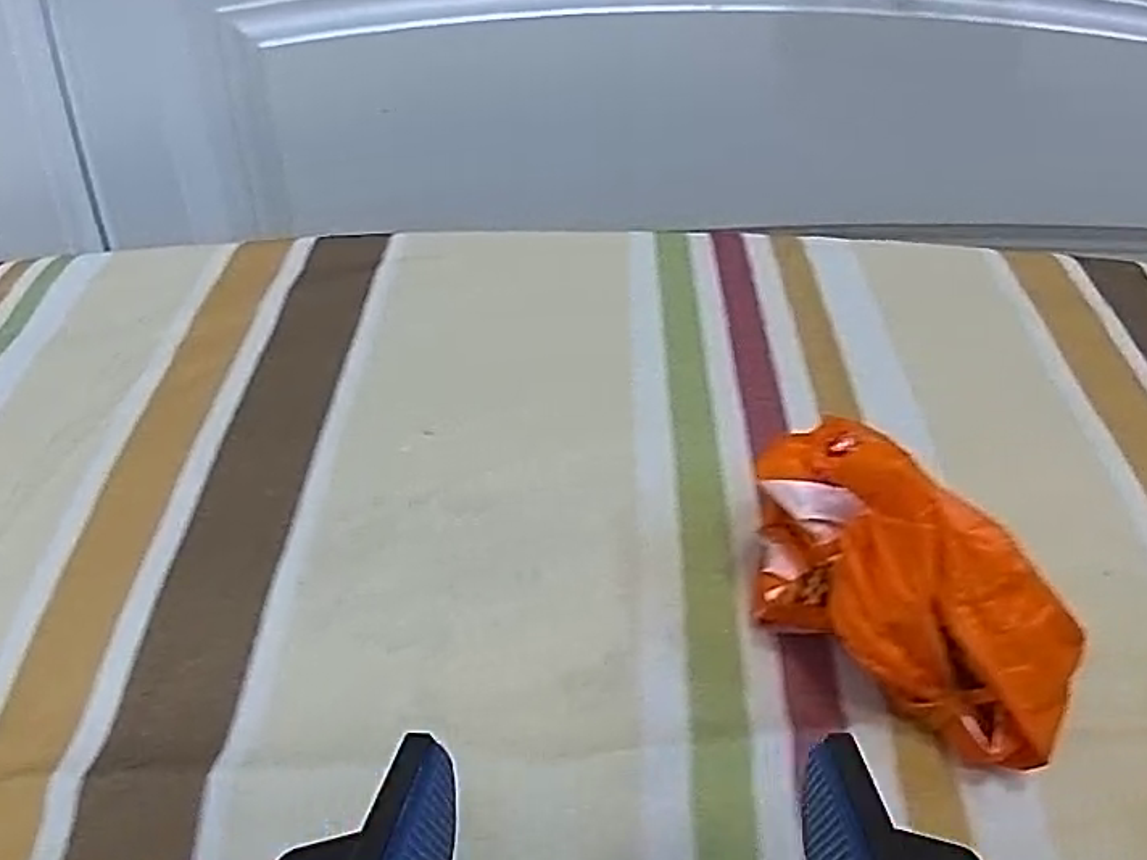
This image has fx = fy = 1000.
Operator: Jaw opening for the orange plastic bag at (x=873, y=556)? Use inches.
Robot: The orange plastic bag at (x=873, y=556) measures 1.4 in across.
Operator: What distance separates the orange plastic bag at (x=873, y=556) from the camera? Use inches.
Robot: The camera is separated from the orange plastic bag at (x=873, y=556) by 7.0 in.
